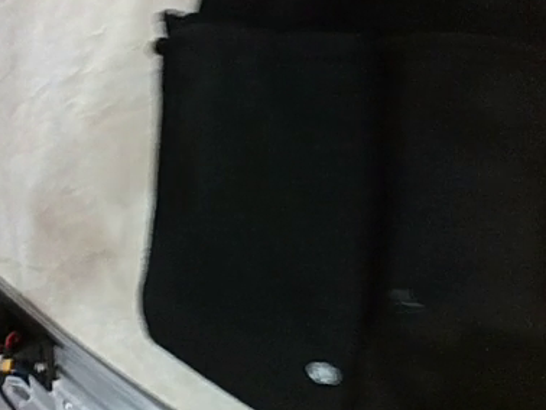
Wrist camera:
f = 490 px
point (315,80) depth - 8.5 inches
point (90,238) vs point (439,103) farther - point (90,238)
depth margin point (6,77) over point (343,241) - 7.5 inches
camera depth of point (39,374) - 17.5 inches
